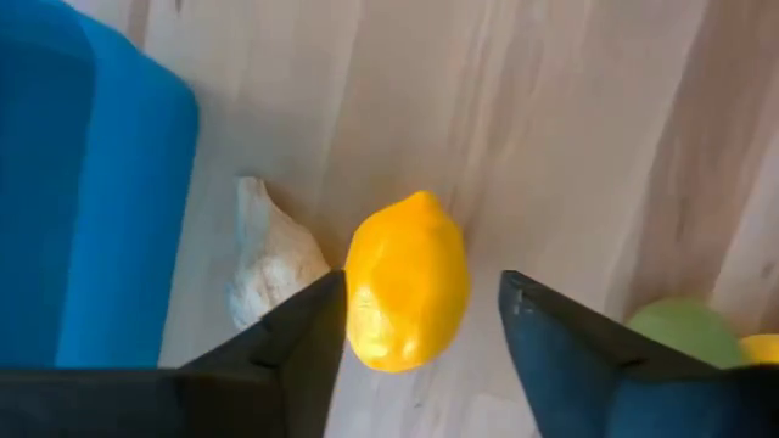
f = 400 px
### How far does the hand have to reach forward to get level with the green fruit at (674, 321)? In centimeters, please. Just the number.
3.3

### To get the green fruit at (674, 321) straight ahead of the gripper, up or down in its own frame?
down

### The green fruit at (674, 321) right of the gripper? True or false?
True

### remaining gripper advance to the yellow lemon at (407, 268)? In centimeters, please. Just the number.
2.3

